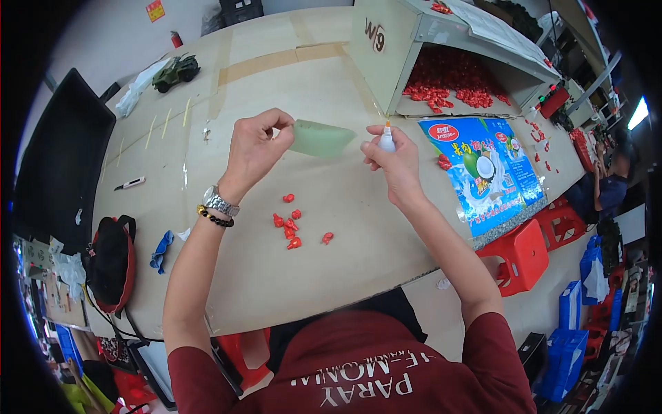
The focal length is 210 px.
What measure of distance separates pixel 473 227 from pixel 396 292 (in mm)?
248

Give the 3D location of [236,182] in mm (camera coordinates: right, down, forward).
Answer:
(-124, -42, 235)

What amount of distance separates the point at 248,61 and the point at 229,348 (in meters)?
0.89

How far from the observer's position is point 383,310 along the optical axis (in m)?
0.47

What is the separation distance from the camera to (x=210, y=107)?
41.3 cm

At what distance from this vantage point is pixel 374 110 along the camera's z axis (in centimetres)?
44.8

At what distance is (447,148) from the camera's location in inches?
16.91

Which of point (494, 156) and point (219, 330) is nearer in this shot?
point (219, 330)

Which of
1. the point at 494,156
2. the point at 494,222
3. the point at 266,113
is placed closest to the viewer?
the point at 266,113

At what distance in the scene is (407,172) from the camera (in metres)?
0.29

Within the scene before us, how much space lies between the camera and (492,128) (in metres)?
0.47

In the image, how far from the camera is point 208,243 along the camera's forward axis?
22.2 cm

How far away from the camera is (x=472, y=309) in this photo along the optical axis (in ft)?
0.90

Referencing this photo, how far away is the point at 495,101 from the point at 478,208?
42.9 centimetres

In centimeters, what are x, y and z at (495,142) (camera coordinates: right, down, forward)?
(44.8, -21.5, 45.5)

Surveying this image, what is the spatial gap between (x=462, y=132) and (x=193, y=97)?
0.74 metres

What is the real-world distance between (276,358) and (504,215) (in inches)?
24.01

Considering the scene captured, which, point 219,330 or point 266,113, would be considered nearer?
point 266,113

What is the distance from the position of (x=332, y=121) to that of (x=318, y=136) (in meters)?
0.16

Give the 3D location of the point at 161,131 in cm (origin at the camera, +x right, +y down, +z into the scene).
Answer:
(-48.4, -23.5, 39.0)

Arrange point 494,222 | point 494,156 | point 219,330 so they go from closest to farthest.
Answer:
point 219,330 < point 494,222 < point 494,156

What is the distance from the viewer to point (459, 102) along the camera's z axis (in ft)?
1.50
